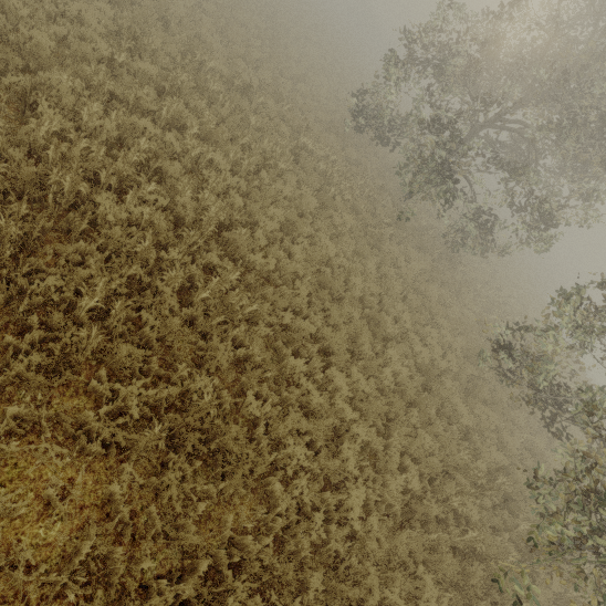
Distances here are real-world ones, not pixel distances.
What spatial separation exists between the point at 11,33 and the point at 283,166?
7.00 meters

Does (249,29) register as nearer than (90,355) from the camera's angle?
No

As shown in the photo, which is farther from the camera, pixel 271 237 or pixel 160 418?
pixel 271 237

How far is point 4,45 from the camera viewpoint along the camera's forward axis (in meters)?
6.68

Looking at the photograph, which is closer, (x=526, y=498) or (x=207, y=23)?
(x=526, y=498)

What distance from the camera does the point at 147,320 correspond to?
222 inches

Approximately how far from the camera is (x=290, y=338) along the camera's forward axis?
7596mm

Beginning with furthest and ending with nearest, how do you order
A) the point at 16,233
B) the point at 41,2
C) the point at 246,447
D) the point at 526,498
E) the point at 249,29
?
1. the point at 249,29
2. the point at 526,498
3. the point at 41,2
4. the point at 246,447
5. the point at 16,233

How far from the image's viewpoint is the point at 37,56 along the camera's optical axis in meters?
6.57

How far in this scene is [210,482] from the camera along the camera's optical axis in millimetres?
5280

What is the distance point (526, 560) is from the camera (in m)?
9.41

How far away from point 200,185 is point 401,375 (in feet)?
22.7

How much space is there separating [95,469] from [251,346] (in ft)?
10.2

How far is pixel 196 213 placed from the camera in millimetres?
7511

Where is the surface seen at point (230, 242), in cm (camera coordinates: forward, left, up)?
(773, 162, 135)

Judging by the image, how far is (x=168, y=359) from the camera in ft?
18.9

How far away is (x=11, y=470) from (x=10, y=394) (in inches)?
34.2

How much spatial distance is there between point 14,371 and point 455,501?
854 centimetres

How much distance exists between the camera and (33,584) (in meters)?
3.58

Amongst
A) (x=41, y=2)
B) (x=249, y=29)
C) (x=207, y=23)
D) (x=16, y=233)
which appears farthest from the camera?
(x=249, y=29)

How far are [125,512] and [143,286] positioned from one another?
3.46 m

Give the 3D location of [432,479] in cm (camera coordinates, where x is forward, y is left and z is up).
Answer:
(883, -308, -417)

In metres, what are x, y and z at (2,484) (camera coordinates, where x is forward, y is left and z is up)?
(3.78, 3.25, -1.96)
